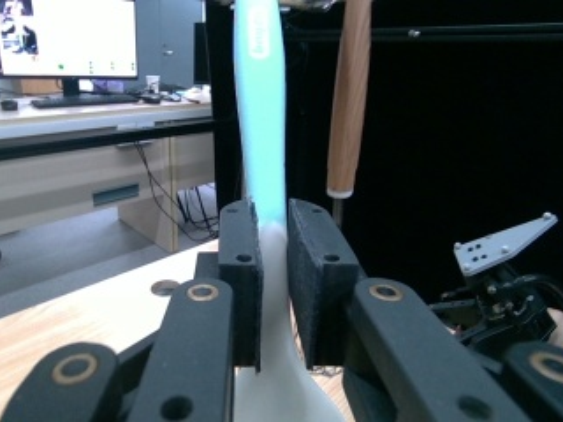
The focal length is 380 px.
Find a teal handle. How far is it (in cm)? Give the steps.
Pixel: (257, 30)
Edge pixels: (238, 113), (284, 112)
Size in the image = √((284 - 238)² + (113 - 112)²) = 46 px
True size ≈ 1.4 cm
Distance from the camera = focal length · true size / size in the image = 380 · 1.4 / 46 = 11.6 cm
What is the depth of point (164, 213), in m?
1.831
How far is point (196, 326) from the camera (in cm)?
6.2
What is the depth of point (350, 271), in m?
0.075
